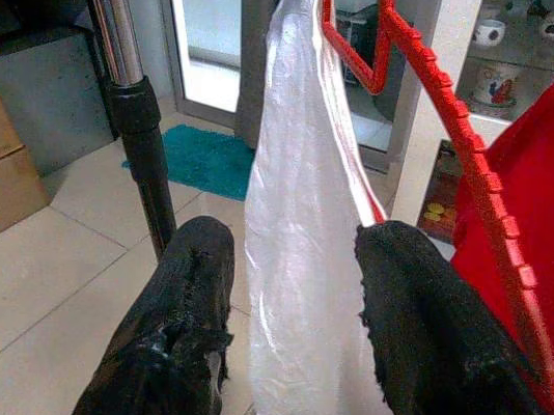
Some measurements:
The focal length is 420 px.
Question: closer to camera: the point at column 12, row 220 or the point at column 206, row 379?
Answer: The point at column 206, row 379

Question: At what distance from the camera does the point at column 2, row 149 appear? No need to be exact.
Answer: 1047 millimetres

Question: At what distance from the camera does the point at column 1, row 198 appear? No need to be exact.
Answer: 1085 millimetres

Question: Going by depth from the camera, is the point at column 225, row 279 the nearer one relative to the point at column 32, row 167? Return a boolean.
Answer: True

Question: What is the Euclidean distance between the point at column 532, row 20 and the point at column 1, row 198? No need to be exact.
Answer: 1273 millimetres

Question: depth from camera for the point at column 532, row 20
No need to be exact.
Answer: 745 millimetres

